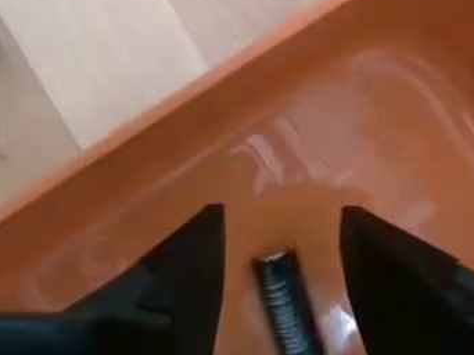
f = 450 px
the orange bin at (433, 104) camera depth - 0.137 m
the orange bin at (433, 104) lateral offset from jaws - right by 0.047 m
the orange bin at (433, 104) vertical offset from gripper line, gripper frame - up by 0.018 m
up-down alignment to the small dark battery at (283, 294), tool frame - down by 0.028 m
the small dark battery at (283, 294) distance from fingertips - 0.029 m
